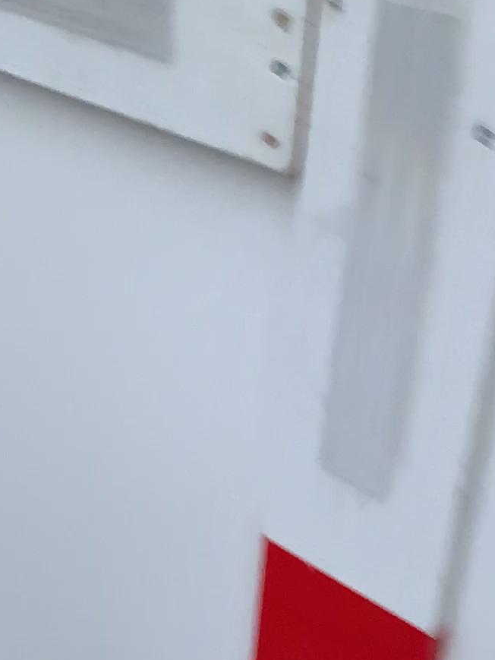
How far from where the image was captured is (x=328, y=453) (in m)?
0.78

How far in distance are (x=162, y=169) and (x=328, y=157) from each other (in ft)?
0.55

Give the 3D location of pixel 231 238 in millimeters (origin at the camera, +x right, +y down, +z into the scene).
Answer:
(-11, -62, 823)

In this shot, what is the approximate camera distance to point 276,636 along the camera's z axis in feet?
2.95

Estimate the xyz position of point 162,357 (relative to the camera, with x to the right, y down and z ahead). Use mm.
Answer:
(-64, 21, 916)

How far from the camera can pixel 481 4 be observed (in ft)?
2.07

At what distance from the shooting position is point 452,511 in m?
0.74

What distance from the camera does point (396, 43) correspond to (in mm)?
668

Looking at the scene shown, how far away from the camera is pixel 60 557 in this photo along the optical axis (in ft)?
3.67

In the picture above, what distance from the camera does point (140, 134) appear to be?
86 centimetres

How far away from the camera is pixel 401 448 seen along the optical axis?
75cm

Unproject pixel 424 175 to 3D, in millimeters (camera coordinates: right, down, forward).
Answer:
(96, -84, 672)

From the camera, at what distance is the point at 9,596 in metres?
1.22
